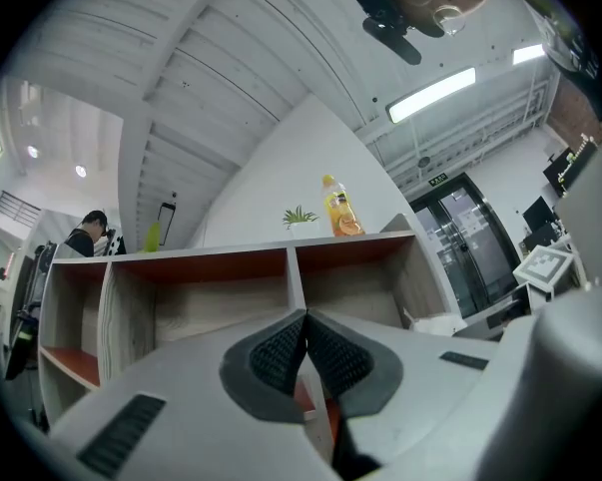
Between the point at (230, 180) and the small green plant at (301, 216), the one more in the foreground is the small green plant at (301, 216).
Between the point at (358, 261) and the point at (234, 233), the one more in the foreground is the point at (358, 261).
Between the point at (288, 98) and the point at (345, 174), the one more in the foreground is the point at (345, 174).
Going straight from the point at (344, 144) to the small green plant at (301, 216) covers 576 millimeters.
